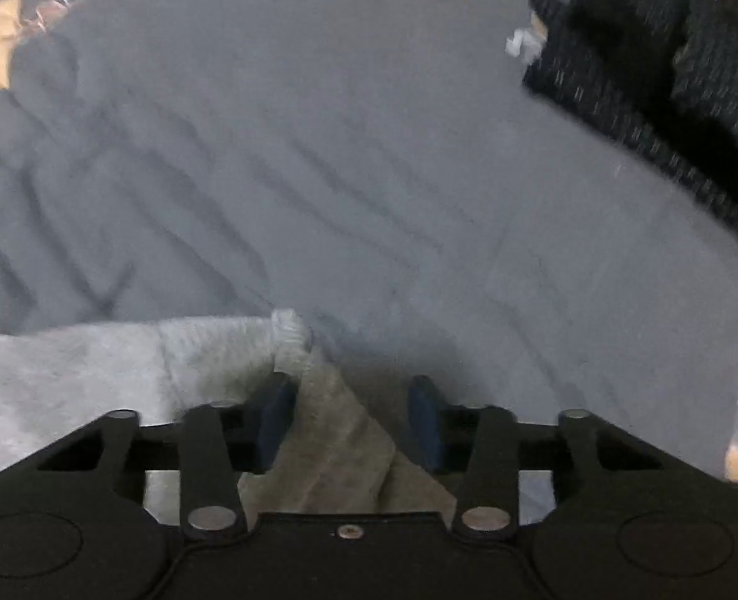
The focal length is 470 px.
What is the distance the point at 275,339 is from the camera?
170mm

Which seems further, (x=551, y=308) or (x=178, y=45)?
(x=178, y=45)

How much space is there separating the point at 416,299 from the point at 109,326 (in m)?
0.126

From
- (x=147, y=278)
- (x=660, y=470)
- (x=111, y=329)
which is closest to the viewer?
(x=660, y=470)

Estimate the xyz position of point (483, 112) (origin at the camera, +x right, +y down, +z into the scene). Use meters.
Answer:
(0.072, -0.115, 0.267)

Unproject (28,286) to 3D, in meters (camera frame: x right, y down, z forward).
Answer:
(-0.150, -0.003, 0.167)

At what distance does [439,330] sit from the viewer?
19.7 centimetres

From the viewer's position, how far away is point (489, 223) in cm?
22.8

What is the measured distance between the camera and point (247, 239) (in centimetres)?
20.0

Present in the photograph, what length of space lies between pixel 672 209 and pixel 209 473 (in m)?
0.313

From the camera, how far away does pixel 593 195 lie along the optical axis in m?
0.251

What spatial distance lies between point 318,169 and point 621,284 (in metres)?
0.171

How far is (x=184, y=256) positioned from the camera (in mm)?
190

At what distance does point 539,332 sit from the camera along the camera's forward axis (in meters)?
0.206

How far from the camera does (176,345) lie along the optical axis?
15.5 cm

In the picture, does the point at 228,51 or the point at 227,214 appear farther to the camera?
the point at 228,51

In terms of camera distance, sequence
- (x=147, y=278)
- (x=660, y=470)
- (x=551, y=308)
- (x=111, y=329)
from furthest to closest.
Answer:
(x=551, y=308)
(x=147, y=278)
(x=111, y=329)
(x=660, y=470)

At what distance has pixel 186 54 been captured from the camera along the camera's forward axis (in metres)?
0.252

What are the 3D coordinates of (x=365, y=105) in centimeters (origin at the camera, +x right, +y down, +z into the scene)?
(-0.1, -11.1, 25.1)

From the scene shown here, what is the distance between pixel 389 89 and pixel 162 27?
0.558 feet

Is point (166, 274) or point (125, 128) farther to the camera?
point (125, 128)

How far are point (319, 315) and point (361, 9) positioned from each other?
0.256 m

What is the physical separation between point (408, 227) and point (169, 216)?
0.365 ft
